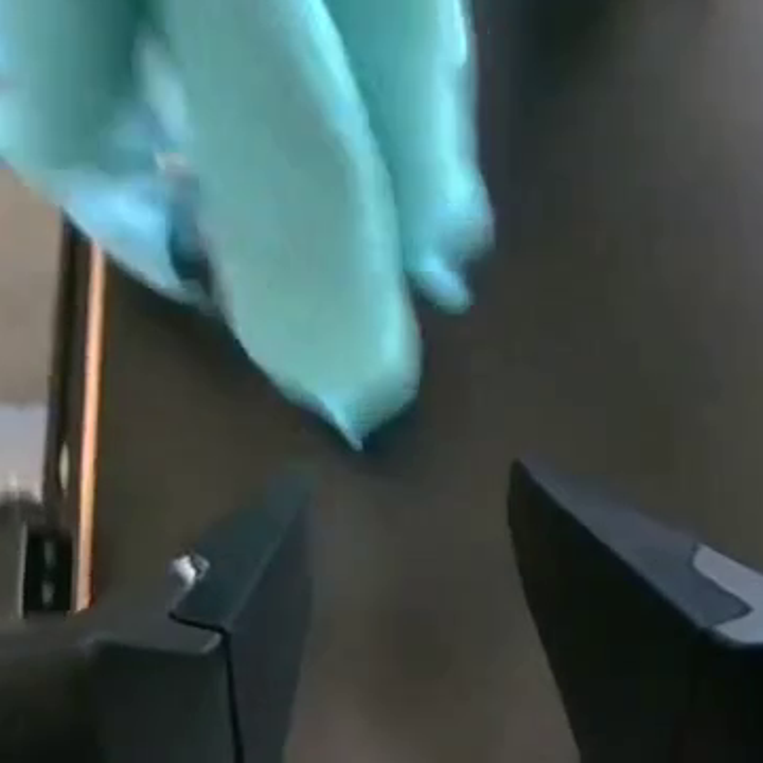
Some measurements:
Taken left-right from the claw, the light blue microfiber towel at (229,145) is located 6 cm left.
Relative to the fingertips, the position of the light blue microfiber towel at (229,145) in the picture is higher.
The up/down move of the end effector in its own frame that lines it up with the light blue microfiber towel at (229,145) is 5 cm up.
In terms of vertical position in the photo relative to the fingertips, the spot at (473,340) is further up.
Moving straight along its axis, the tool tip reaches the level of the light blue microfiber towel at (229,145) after 19 cm.
